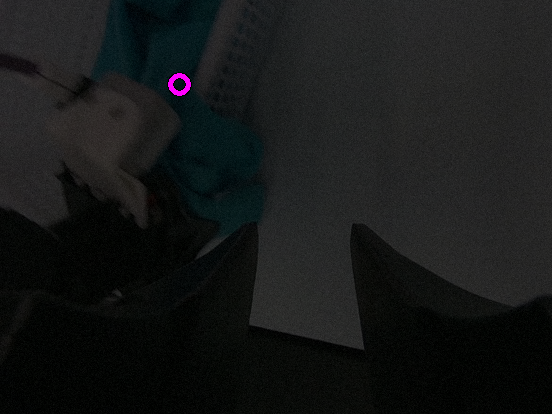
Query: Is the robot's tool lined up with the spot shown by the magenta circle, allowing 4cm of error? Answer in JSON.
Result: {"estimate": false}
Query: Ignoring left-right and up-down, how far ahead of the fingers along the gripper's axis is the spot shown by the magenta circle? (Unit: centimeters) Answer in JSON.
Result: {"estimate_cm": 14.4}
